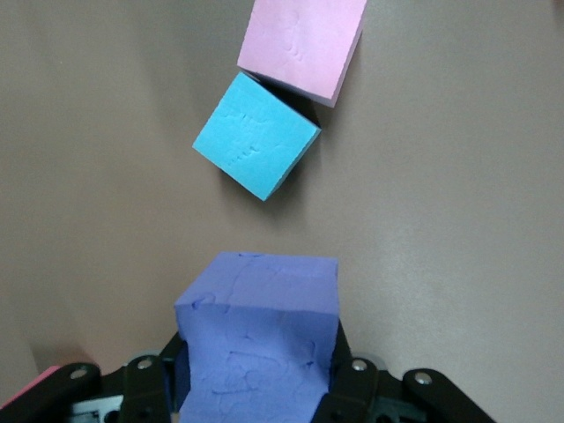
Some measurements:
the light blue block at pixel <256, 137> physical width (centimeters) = 6.2
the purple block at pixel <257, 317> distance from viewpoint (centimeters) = 12.1
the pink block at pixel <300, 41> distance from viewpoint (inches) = 7.9
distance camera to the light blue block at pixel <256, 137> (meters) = 0.219
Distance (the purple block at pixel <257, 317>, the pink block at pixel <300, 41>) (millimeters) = 161
